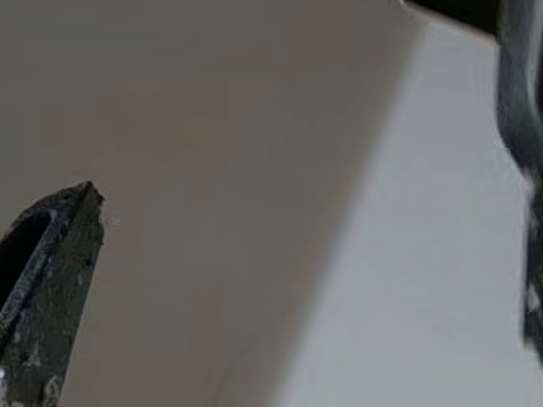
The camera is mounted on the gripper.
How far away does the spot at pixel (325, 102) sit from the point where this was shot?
47 cm.

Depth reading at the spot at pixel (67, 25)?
47 cm.

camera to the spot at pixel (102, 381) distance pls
38 cm.

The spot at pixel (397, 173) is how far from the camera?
45 cm.

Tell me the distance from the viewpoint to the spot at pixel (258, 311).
41 cm.

